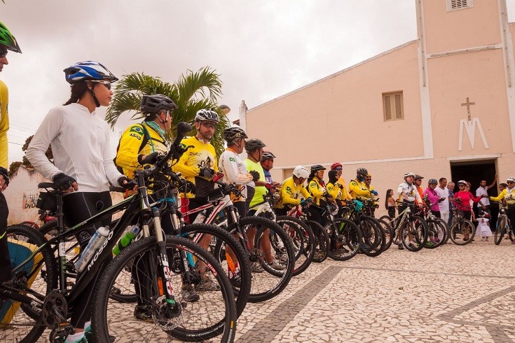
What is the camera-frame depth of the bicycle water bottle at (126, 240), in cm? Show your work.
Opposite edges: (138, 225), (113, 255)
Actual size across the line of sight ≈ 25.5 cm
Size in the image = √((138 − 113)² + (255 − 225)²) = 39 px
Focal length ≈ 400 px
Depth = focal length × actual size / size in the image = 400 × 25.5 / 39 = 261.5 cm
